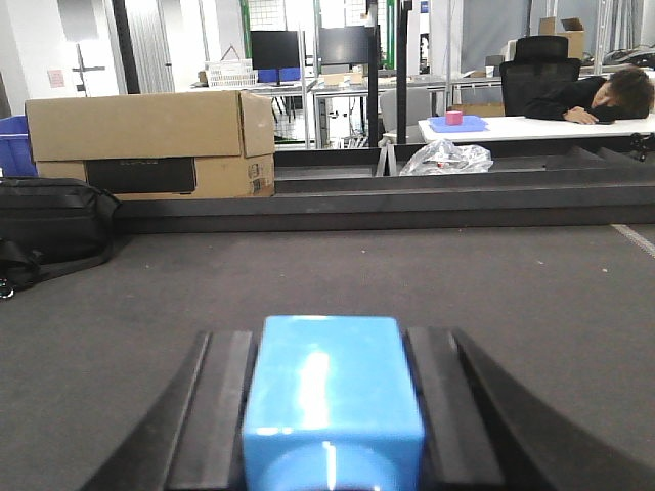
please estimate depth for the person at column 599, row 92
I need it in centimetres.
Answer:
It's roughly 228.0 centimetres from the lens.
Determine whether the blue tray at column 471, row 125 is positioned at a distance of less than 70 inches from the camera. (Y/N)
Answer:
N
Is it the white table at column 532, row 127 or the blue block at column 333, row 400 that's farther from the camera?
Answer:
It's the white table.
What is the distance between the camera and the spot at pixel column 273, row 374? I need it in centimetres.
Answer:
Somewhere near 9.1 centimetres.
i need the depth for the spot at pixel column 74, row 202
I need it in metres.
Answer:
0.960 metres.
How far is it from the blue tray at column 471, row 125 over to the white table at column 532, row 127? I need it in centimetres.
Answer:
Approximately 25.2 centimetres.
